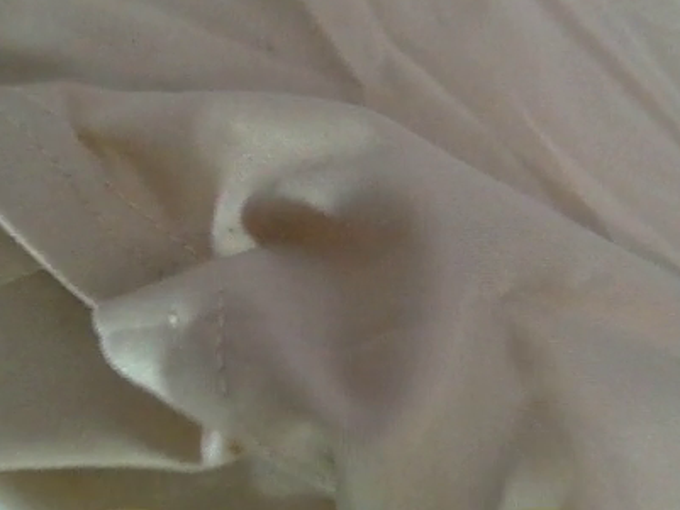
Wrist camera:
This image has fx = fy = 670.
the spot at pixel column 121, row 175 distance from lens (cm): 10.4
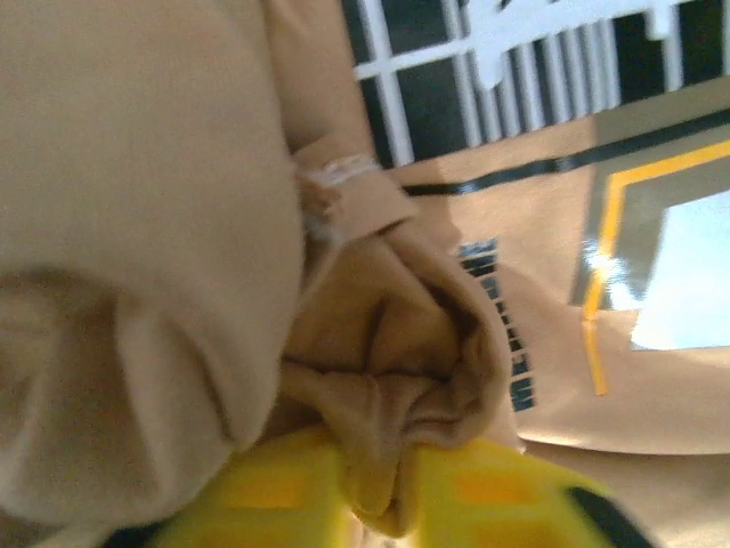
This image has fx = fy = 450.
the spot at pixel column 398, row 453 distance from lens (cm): 8.0
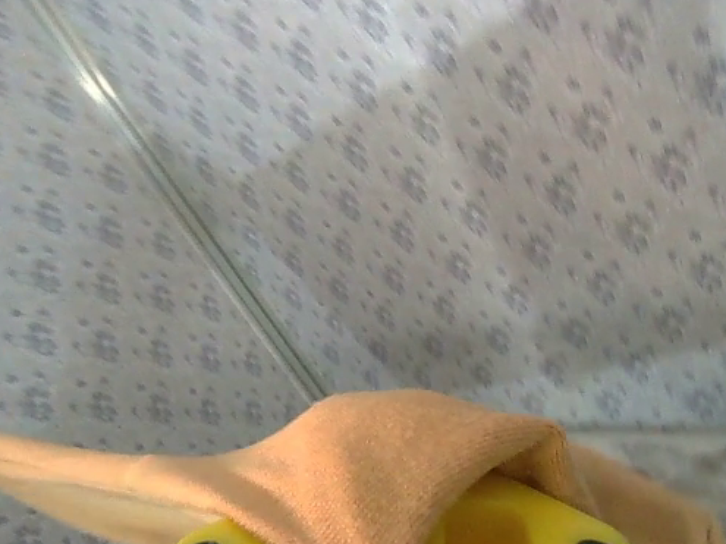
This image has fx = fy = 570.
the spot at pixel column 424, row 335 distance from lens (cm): 87.7
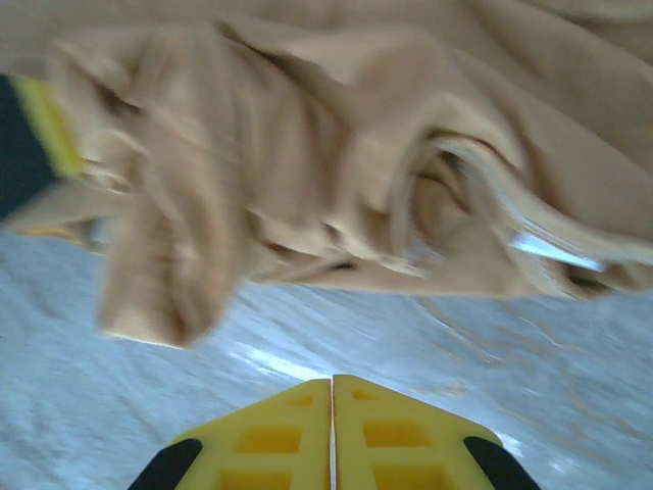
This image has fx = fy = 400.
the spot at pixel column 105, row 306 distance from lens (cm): 13.1
